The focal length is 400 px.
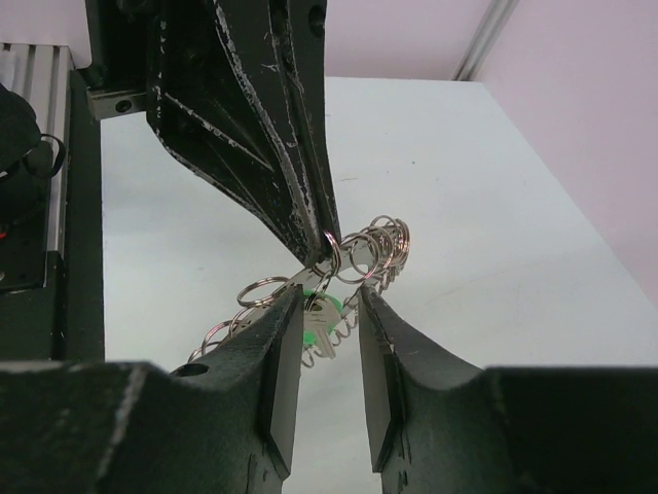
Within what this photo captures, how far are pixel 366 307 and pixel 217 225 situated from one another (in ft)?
1.256

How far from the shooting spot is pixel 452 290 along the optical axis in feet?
1.635

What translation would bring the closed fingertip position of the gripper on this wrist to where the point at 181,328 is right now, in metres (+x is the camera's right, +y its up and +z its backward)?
(-0.149, -0.061, -0.247)

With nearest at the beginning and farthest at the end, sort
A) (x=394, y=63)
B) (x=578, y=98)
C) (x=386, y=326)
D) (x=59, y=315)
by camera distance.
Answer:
1. (x=386, y=326)
2. (x=59, y=315)
3. (x=578, y=98)
4. (x=394, y=63)

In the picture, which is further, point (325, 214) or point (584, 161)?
point (584, 161)

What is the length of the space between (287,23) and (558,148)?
673 mm

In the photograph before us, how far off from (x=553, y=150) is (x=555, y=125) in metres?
0.042

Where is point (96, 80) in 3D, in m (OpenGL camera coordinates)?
(-0.088, 0.062, -0.147)

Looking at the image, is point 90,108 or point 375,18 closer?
point 90,108

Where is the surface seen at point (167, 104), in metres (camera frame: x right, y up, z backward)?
(-0.063, 0.055, -0.150)

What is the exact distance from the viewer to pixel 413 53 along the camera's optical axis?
76.3 cm

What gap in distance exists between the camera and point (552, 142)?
676mm

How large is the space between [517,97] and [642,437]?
32.36 inches

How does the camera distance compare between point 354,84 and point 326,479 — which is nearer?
point 326,479

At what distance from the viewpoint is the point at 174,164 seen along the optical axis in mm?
512

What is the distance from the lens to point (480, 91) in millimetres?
788

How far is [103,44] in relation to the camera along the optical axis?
14.0 centimetres

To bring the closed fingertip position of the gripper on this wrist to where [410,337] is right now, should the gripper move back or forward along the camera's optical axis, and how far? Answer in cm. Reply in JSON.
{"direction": "back", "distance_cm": 5.4}

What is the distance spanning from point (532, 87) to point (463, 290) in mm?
431

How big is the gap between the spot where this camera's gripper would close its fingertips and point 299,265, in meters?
0.319

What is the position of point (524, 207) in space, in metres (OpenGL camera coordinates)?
(0.297, 0.066, -0.621)

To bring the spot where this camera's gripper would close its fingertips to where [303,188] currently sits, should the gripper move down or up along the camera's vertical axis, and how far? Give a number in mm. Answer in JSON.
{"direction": "up", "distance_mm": 38}

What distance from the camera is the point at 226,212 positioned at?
487 mm

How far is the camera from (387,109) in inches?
26.89

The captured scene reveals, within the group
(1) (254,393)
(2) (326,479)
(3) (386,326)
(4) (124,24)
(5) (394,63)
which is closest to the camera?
(1) (254,393)

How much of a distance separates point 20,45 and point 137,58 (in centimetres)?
59.5

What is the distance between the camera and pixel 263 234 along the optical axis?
481mm
